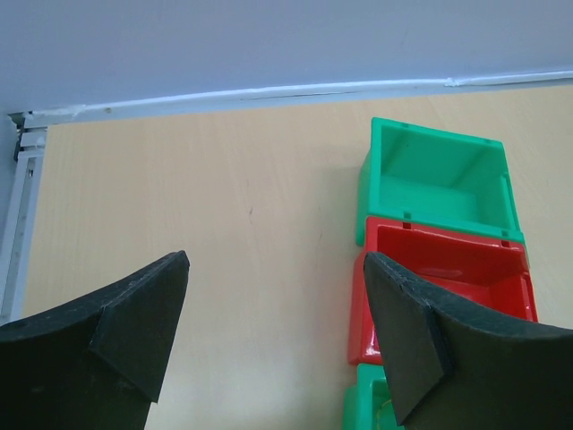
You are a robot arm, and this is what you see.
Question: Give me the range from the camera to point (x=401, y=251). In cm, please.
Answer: 32.6 cm

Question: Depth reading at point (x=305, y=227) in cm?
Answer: 37.9 cm

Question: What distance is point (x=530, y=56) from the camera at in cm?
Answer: 54.3 cm

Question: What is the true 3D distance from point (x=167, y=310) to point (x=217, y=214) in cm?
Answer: 25.4 cm

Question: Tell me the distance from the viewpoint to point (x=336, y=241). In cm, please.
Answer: 37.5 cm

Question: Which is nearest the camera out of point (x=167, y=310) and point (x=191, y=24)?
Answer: point (x=167, y=310)

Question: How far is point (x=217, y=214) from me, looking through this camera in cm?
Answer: 37.7 cm

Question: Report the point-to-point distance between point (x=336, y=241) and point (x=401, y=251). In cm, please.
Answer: 7.3 cm

